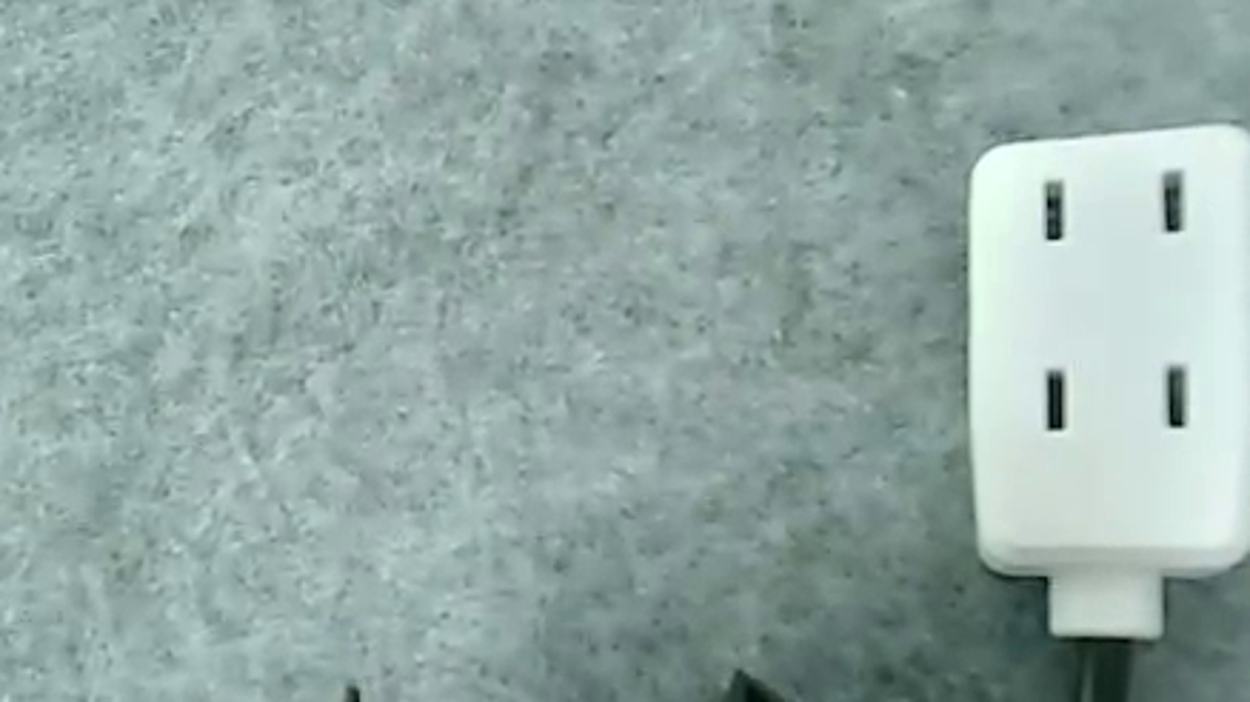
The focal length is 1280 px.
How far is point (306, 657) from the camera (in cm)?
17.8
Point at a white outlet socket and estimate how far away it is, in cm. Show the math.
Pixel: (1111, 349)
Opposite edges: (1117, 135), (1117, 637)
Apparent span = 637 − 135 = 502 px
True span ≈ 5.6 cm
Distance from the camera = focal length × true span ÷ apparent span = 1280 × 5.6 ÷ 502 = 14.3 cm
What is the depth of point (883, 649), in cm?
15.9
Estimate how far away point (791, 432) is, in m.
0.170
